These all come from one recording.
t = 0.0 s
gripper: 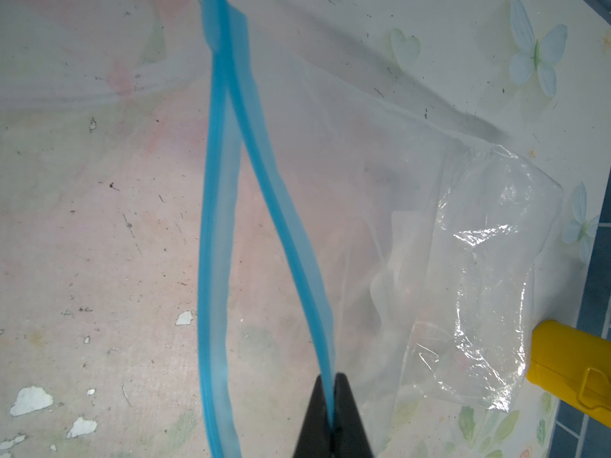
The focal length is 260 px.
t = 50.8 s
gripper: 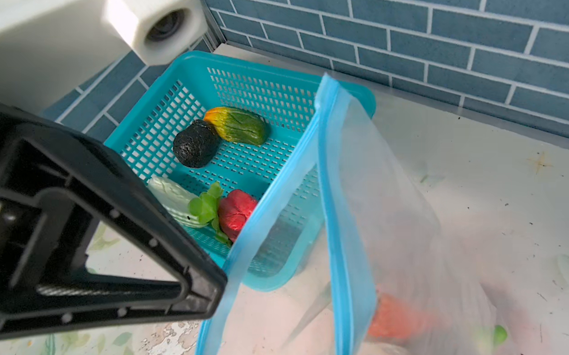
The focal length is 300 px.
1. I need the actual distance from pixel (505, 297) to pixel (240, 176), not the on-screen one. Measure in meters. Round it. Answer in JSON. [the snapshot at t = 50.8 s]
{"answer_m": 0.40}
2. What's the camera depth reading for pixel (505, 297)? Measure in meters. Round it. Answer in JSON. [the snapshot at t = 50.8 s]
{"answer_m": 0.30}
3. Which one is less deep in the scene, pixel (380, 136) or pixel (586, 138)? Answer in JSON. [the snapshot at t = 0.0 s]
{"answer": "pixel (380, 136)"}
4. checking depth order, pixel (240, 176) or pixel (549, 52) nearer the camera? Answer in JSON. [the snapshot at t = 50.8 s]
{"answer": "pixel (549, 52)"}
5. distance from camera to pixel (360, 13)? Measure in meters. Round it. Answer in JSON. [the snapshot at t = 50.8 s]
{"answer_m": 0.47}
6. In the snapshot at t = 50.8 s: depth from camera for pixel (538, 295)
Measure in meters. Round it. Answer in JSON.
{"answer_m": 0.29}
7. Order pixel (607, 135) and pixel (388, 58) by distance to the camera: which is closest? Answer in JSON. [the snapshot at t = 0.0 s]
{"answer": "pixel (388, 58)"}
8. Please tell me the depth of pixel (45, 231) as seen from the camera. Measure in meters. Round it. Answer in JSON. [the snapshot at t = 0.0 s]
{"answer_m": 0.18}
